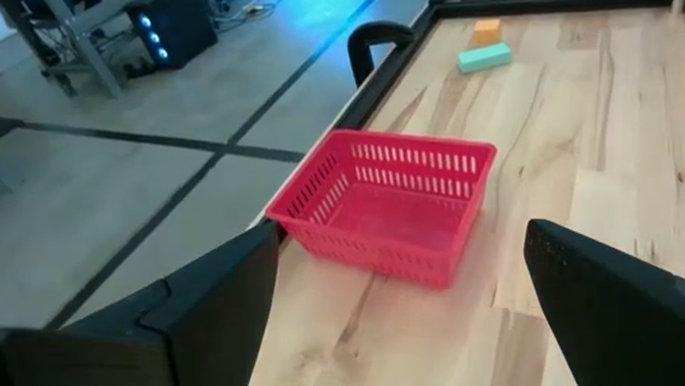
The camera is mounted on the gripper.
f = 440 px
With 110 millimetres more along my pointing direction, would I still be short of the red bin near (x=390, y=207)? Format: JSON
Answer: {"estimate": true}
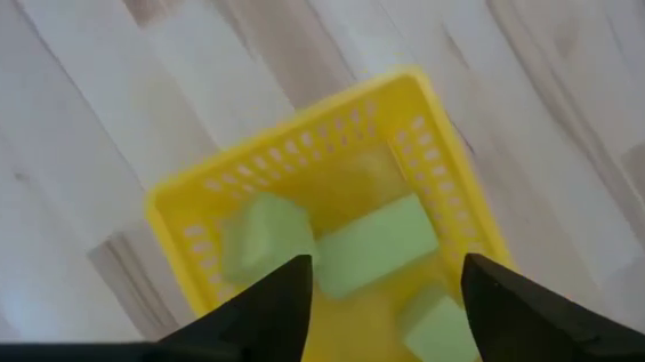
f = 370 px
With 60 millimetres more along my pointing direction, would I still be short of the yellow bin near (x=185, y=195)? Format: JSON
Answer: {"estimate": false}
